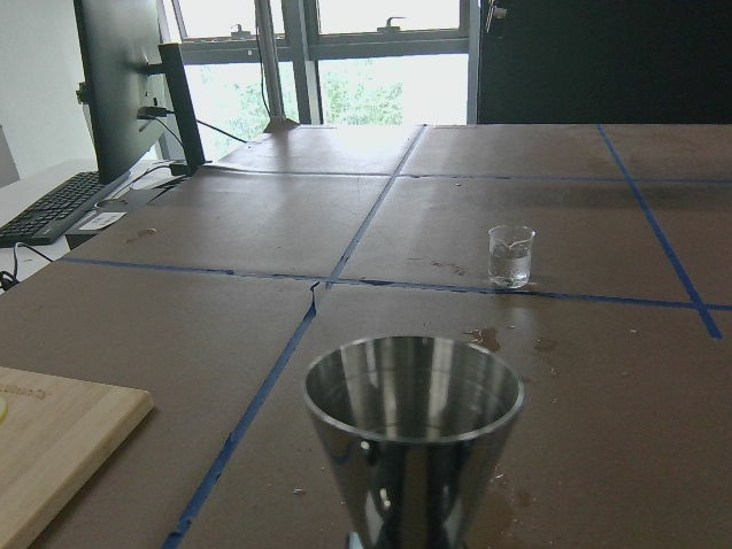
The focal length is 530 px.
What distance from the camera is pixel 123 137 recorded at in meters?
0.97

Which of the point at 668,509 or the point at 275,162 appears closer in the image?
the point at 668,509

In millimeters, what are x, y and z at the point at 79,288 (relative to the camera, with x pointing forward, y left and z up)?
(664, 355, -18)

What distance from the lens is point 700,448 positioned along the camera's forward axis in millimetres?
387

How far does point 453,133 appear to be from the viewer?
1237mm

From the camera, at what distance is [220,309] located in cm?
60.0

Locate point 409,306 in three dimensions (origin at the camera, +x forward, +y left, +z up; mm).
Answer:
(585, -48, -35)

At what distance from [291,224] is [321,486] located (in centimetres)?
49.4

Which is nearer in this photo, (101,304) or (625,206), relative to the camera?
(101,304)

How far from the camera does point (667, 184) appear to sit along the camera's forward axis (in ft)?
2.83

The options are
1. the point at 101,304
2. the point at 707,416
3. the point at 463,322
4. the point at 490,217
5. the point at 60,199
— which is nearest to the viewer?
the point at 707,416

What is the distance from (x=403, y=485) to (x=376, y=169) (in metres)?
0.88

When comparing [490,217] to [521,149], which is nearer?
[490,217]

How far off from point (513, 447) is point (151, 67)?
1033 mm

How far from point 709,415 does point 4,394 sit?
58.1 cm

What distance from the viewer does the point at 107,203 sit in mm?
1078

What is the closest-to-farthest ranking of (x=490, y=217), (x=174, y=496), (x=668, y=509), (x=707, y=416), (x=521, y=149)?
(x=668, y=509), (x=174, y=496), (x=707, y=416), (x=490, y=217), (x=521, y=149)

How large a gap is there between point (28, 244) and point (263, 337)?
0.76 m

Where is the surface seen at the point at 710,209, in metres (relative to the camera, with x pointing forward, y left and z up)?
(0.764, -0.495, 0.093)

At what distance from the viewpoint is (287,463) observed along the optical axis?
0.40 m

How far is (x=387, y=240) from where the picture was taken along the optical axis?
0.74 m

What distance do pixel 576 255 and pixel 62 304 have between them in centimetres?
62.4

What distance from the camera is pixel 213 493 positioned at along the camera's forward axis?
379 millimetres
